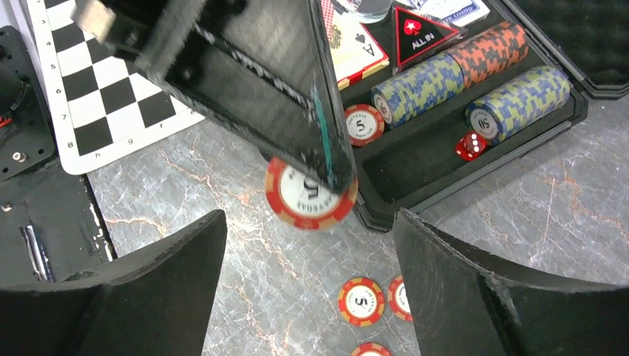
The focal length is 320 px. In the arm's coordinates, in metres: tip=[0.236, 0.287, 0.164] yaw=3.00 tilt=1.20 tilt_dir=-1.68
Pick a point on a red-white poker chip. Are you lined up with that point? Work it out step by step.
Red-white poker chip: at (363, 116)
Spot straight below the gripper: (309, 215)
Gap right in the image ~ 0.038 m
Gap up in the image ~ 0.106 m
Image right, in the arm's axes = (cos(yaw), sin(yaw)) = (cos(3.00), sin(3.00)) = (-0.990, 0.141)
Image up, in the arm's axes = (-sin(yaw), cos(yaw)) = (-0.141, -0.990)
Move = gap right * image right + gap up * image up = 0.038 * (-0.990, 0.141) + 0.106 * (-0.141, -0.990) = (-0.053, -0.100) m
Target = tip + move = (0.236, 0.287) + (-0.053, -0.100) = (0.183, 0.187) m
Length of the move = sqrt((-0.053)**2 + (-0.100)**2) = 0.113 m
Lined up (within 0.02 m)? 0.113 >= 0.02, so no
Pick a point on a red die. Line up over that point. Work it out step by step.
Red die: at (472, 144)
Spot straight below the gripper: (309, 215)
Gap right in the image ~ 0.124 m
Gap up in the image ~ 0.076 m
Image right, in the arm's axes = (cos(yaw), sin(yaw)) = (cos(3.00), sin(3.00)) = (-0.990, 0.141)
Image up, in the arm's axes = (-sin(yaw), cos(yaw)) = (-0.141, -0.990)
Move = gap right * image right + gap up * image up = 0.124 * (-0.990, 0.141) + 0.076 * (-0.141, -0.990) = (-0.133, -0.058) m
Target = tip + move = (0.236, 0.287) + (-0.133, -0.058) = (0.103, 0.229) m
Length of the move = sqrt((-0.133)**2 + (-0.058)**2) = 0.145 m
Lined up before moving (within 0.02 m)? 0.145 >= 0.02, so no
